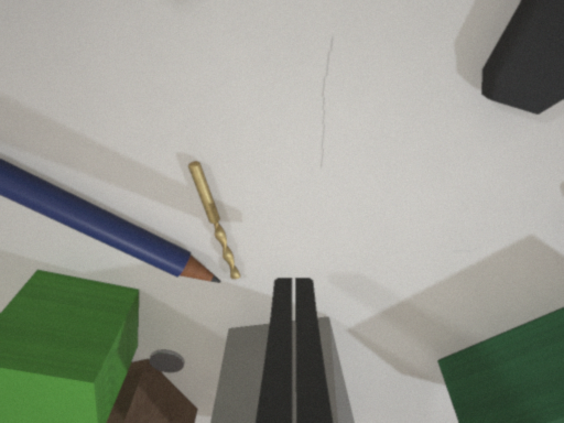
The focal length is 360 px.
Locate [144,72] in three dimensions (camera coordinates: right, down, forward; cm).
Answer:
(-4.0, -4.1, 10.7)

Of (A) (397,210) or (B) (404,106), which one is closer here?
(B) (404,106)

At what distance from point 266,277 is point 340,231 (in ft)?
0.125

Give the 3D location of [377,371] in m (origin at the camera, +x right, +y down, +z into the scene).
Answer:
(0.049, 0.083, 0.188)

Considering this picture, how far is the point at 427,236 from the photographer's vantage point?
13.7 cm

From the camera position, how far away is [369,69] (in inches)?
4.09

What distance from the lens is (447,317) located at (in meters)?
0.162

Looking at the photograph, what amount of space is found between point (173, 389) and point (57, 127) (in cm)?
15.2

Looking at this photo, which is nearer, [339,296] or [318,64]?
[318,64]

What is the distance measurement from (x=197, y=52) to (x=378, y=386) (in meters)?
0.184

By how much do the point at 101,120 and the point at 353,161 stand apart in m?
0.082

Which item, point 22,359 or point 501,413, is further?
point 501,413

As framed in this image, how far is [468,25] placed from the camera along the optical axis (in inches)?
3.80

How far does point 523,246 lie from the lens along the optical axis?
13.8cm

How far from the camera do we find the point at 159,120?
0.377ft

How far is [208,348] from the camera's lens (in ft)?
0.599

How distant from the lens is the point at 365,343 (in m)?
0.175

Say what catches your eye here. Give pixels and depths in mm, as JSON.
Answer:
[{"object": "plug", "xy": [528, 58], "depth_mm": 92}, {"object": "marker", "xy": [98, 223], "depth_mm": 128}, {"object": "block", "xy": [65, 349], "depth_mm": 131}, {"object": "coin", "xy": [166, 360], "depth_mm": 186}]
